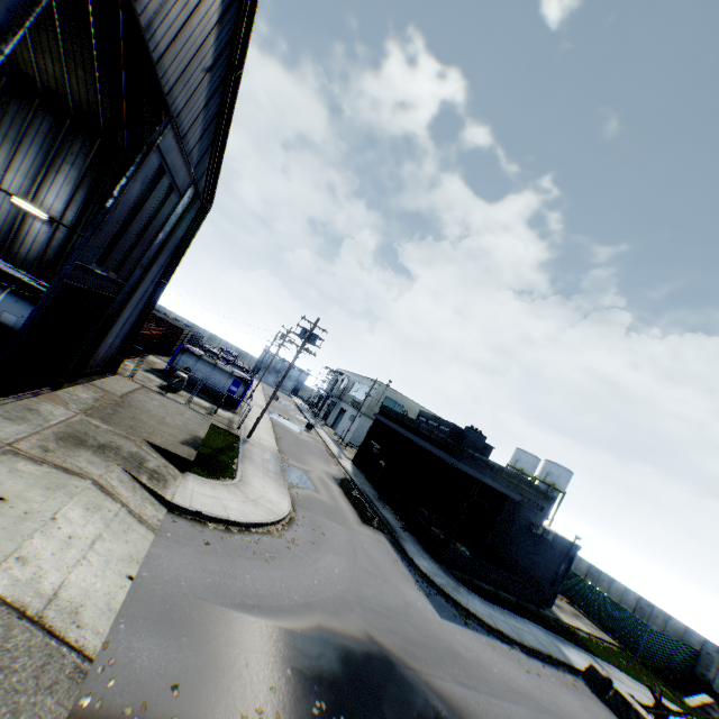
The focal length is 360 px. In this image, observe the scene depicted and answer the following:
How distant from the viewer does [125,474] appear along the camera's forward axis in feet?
38.1

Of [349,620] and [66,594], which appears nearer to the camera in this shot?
[66,594]

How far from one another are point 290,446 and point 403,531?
12110mm

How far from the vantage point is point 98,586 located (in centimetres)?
760

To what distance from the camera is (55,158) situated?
17.9m

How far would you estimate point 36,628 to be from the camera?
237 inches

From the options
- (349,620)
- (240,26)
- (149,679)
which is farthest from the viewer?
(240,26)

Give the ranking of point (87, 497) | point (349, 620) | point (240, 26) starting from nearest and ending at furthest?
point (87, 497) < point (349, 620) < point (240, 26)

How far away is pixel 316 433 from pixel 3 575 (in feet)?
135

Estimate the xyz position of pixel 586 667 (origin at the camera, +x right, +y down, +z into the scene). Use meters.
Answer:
(11.03, 14.96, 17.44)

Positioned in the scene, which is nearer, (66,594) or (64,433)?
(66,594)

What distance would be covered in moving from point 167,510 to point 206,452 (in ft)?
21.9

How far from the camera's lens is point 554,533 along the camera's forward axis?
84.2ft

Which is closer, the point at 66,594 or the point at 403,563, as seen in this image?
the point at 66,594

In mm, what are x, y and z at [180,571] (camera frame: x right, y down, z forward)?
(-4801, 5674, 9633)

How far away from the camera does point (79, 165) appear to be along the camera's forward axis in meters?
18.1

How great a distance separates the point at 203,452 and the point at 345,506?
9.82 m

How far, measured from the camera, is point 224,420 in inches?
1043

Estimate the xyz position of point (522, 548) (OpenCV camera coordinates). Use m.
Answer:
(11.37, 13.17, 25.02)

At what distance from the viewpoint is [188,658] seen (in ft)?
24.2

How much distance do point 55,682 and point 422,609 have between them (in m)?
13.3

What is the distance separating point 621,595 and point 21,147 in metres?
54.7

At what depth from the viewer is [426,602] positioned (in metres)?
16.0
